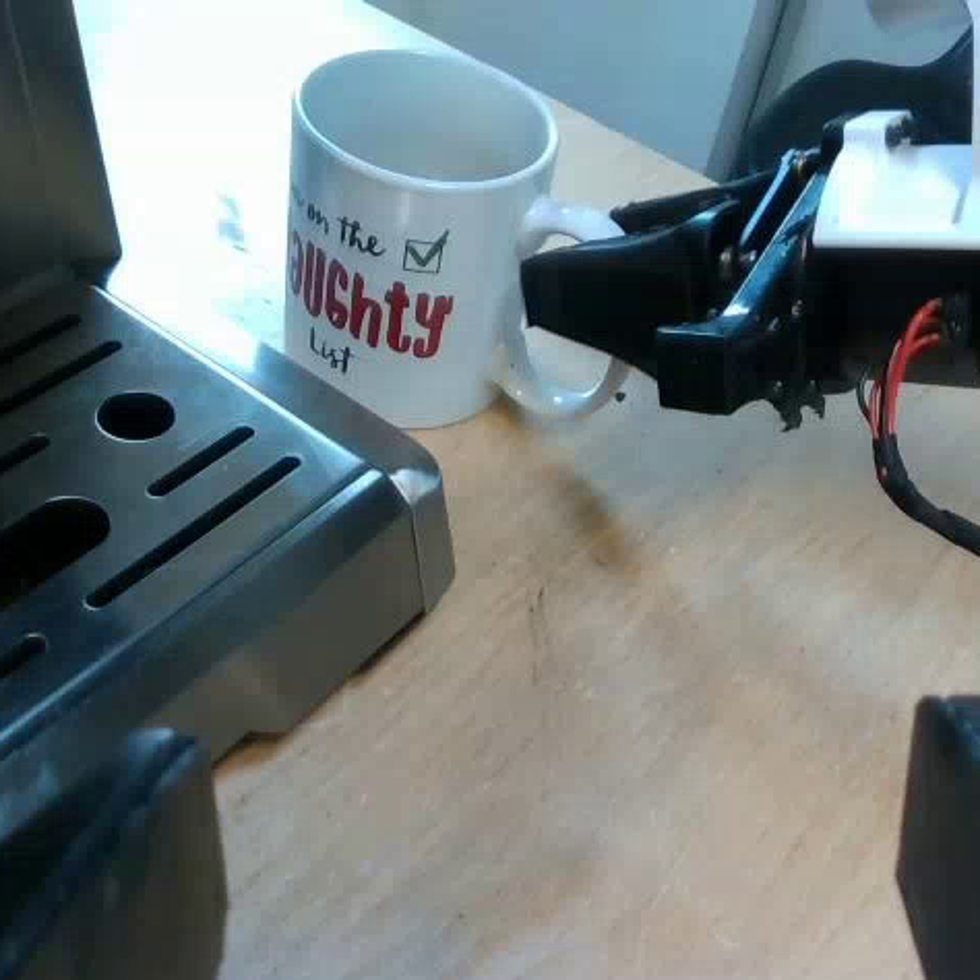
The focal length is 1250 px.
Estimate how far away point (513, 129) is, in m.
0.404
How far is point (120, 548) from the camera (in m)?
0.288
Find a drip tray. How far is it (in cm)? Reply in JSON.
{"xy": [116, 536], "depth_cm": 29.0}
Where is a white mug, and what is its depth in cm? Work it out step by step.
Position in the image: (422, 149)
Endpoints: (456, 54), (456, 420)
Span in pixels = 420 - 54 = 366 px
True span ≈ 11.8 cm
Distance = focal length × true span / span in pixels = 1250 × 11.8 / 366 = 40.3 cm
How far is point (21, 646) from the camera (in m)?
0.266
